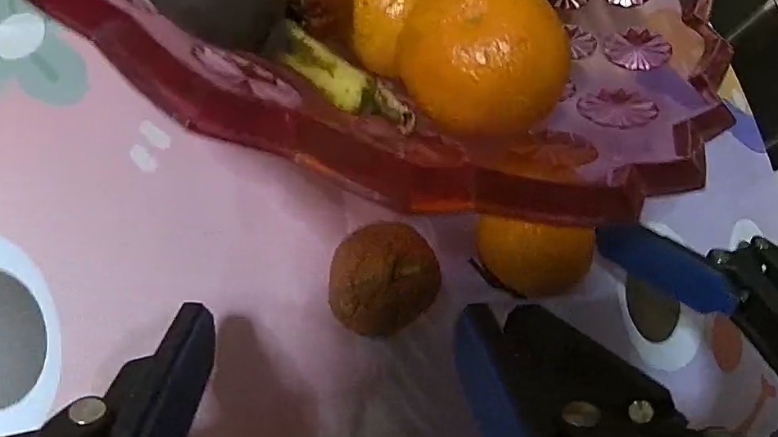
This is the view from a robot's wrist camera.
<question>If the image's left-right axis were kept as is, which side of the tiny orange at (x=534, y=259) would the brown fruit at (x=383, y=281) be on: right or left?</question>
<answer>left</answer>
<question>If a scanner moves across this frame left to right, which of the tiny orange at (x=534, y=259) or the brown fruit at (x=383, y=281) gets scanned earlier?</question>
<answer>the brown fruit</answer>
